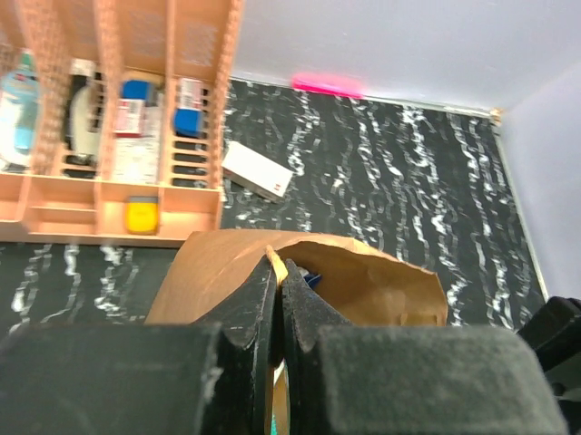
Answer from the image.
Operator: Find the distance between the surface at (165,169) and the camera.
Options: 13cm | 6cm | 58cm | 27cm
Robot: 58cm
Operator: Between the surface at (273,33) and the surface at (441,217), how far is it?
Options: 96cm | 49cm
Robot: 49cm
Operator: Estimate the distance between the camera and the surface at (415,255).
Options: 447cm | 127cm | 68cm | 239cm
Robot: 68cm
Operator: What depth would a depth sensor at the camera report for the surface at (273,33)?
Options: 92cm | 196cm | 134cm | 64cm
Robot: 64cm
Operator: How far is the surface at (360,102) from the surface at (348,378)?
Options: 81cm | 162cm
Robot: 81cm
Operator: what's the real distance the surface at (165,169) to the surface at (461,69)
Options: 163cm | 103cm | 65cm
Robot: 65cm
